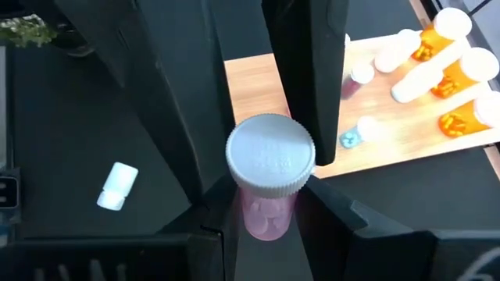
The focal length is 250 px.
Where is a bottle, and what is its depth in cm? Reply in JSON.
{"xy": [394, 54], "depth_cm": 34.3}
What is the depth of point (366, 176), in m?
0.382
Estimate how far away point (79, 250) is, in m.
0.034
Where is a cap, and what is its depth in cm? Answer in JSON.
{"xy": [269, 145], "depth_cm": 7.5}
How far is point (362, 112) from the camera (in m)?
0.364
